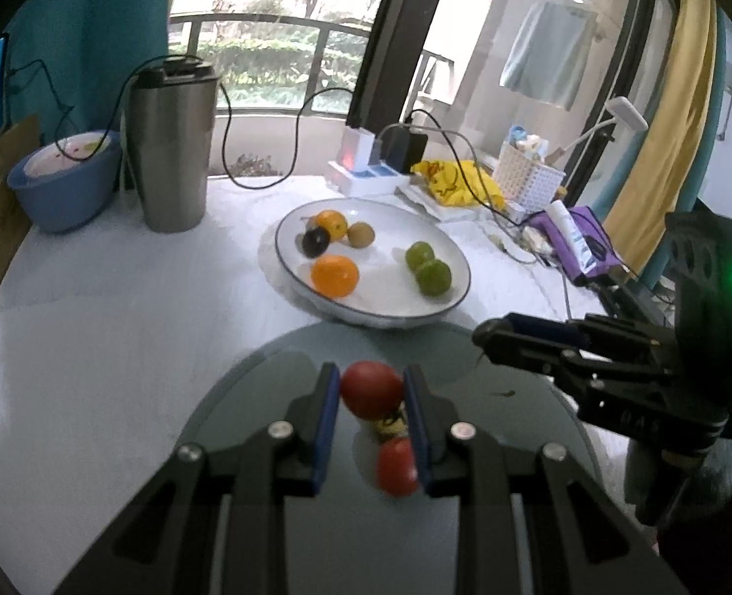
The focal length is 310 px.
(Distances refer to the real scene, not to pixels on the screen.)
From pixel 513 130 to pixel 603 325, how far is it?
0.429m

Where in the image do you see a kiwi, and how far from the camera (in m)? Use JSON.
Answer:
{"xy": [360, 235], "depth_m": 0.283}

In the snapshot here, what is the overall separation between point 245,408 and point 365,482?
8.2 cm

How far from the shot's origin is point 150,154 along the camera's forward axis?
0.192 metres

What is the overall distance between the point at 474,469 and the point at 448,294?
20.7 cm

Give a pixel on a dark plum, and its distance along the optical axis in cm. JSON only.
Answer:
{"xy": [316, 242], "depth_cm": 25.7}

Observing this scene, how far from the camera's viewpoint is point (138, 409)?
13.7 centimetres

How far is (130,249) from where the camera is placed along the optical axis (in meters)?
0.224

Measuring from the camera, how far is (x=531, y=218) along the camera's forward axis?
44.5 centimetres

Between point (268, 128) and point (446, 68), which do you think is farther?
point (446, 68)

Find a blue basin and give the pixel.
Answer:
(70, 182)

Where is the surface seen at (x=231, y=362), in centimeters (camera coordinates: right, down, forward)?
(-8.8, 4.3, 18.3)

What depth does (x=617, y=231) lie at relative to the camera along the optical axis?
73.7cm

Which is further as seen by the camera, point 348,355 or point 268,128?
point 268,128

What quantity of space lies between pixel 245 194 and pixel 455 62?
83.62 inches

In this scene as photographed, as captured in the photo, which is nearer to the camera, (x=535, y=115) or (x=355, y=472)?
(x=355, y=472)

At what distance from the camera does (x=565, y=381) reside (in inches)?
4.55

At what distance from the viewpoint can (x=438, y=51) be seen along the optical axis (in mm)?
1593

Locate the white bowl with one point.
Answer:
(451, 256)

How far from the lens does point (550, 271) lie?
0.380 meters

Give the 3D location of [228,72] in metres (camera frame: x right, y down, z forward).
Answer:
(-0.792, -1.287, 1.250)

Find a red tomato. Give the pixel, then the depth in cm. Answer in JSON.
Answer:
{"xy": [371, 388], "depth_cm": 11.7}

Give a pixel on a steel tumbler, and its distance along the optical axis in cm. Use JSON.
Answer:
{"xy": [173, 147], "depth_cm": 19.8}
